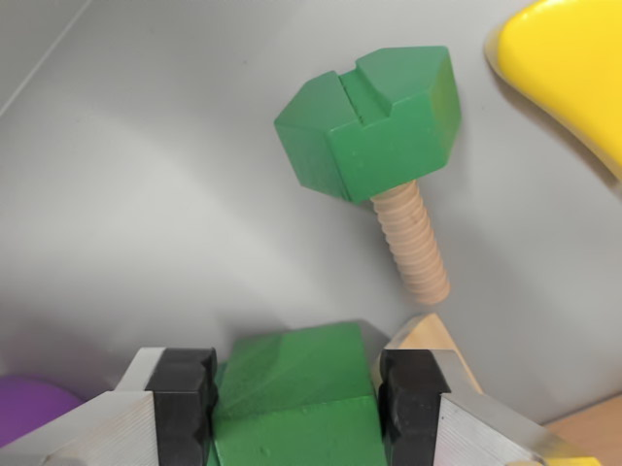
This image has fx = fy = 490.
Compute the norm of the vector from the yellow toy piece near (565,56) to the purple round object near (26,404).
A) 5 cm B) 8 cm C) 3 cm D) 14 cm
D

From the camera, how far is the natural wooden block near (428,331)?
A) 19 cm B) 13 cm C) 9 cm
B

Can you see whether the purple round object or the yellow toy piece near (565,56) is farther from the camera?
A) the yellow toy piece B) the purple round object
B

